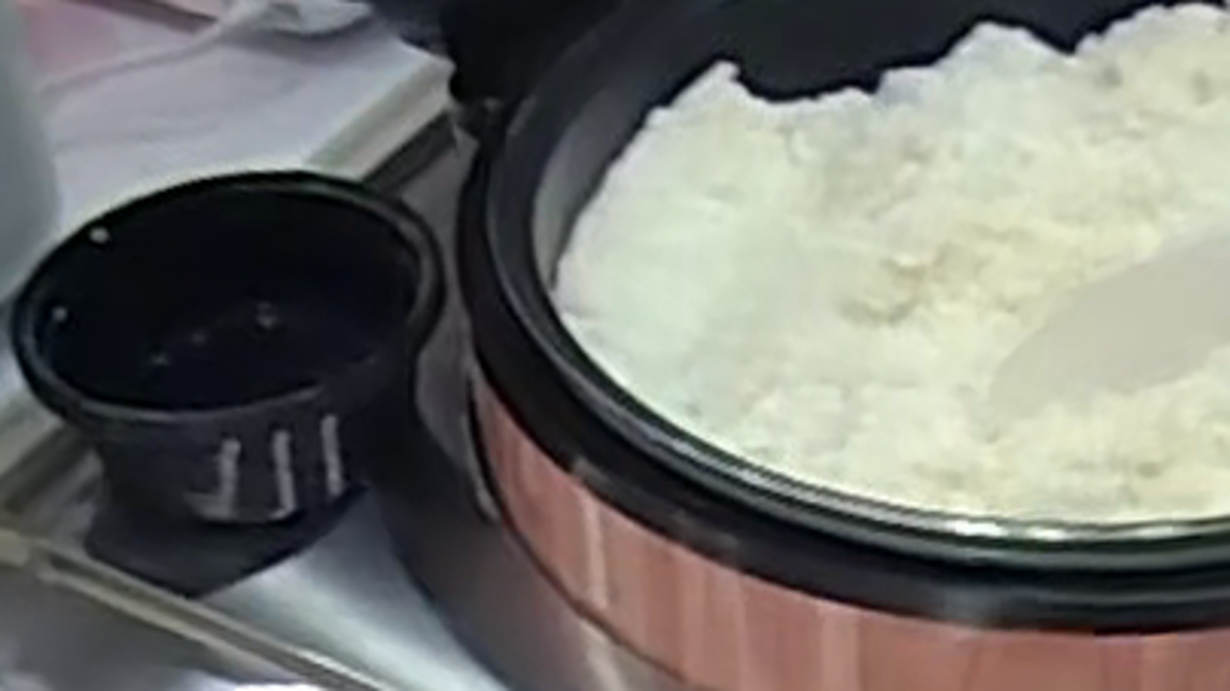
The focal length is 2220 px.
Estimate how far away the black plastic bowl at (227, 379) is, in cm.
86.2
